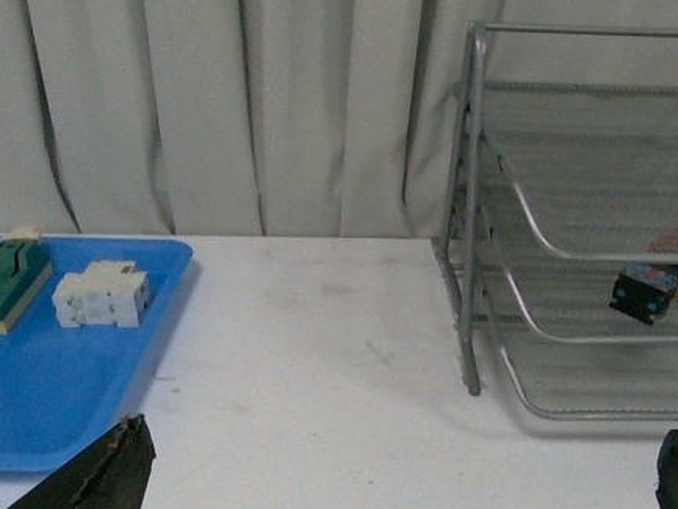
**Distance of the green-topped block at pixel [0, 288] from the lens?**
58.0 cm

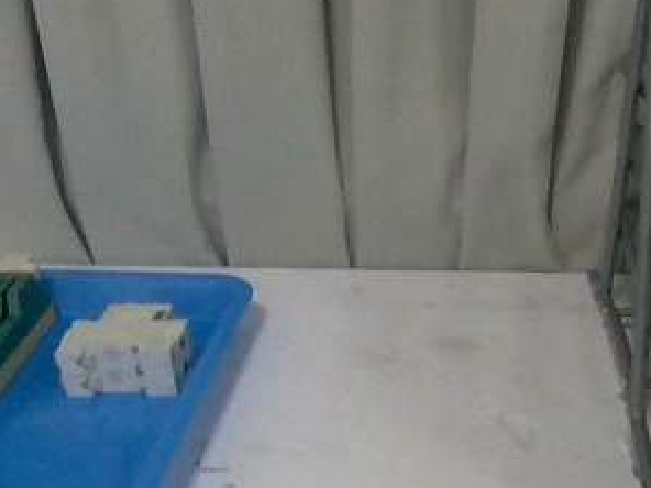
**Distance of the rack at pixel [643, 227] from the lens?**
49.4 cm

